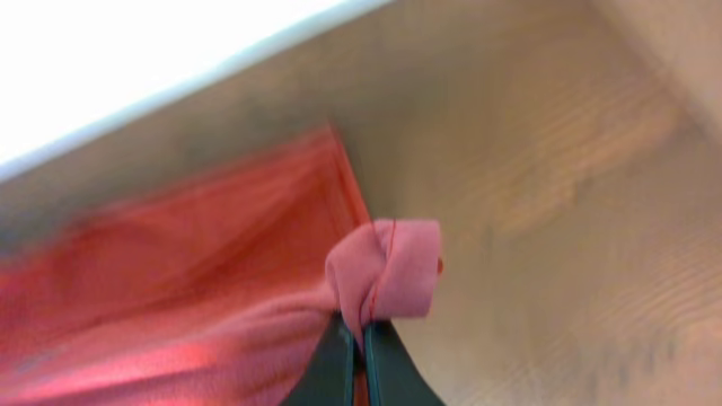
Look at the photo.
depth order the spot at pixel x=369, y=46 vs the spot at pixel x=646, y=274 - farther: The spot at pixel x=369, y=46
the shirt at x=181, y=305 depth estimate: 393 millimetres
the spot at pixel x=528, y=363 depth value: 355 millimetres
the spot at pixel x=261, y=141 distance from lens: 427 millimetres
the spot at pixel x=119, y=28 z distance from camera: 368 millimetres
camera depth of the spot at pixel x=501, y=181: 392 millimetres
